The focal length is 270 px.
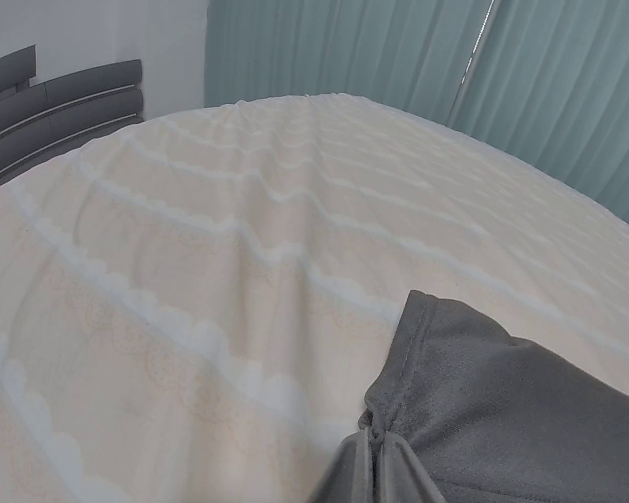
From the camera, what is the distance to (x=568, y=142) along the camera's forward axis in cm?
92.9

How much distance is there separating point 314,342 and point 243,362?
0.113 feet

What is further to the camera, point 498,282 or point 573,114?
point 573,114

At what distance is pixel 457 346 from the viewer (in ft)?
0.378

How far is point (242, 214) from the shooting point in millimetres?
205

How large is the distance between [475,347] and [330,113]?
0.645 metres

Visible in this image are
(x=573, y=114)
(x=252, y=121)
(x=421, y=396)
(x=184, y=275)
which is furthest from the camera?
(x=573, y=114)

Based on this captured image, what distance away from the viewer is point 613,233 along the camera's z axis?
0.435 m

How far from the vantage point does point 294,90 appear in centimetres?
161.2

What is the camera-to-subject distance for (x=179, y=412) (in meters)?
0.091

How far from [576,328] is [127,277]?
33.2cm

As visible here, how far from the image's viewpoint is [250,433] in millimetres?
86

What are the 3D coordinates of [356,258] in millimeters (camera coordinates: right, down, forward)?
(28, 4, 180)

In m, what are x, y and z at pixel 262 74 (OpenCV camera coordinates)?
(-0.374, -1.158, 1.653)

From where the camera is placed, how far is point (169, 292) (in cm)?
14.2

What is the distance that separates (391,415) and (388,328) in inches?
2.01

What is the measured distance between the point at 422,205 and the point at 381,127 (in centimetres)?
40.8

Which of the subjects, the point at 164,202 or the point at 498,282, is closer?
the point at 498,282

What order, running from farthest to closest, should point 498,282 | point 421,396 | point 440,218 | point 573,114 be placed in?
point 573,114 > point 440,218 > point 498,282 > point 421,396

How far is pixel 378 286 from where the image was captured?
16.1 centimetres

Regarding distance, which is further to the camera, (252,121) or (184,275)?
(252,121)

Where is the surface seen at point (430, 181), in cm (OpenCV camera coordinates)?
(15.1, -9.8, 33.8)

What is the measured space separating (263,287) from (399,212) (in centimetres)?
15.7
